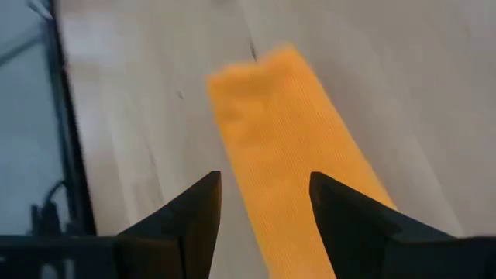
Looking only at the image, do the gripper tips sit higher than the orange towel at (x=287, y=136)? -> no
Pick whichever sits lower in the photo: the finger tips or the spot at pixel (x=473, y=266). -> the spot at pixel (x=473, y=266)
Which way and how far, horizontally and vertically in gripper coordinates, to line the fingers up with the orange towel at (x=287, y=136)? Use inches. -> 0.9 inches to the right, then 0.8 inches down
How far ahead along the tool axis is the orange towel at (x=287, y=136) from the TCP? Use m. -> 0.115 meters
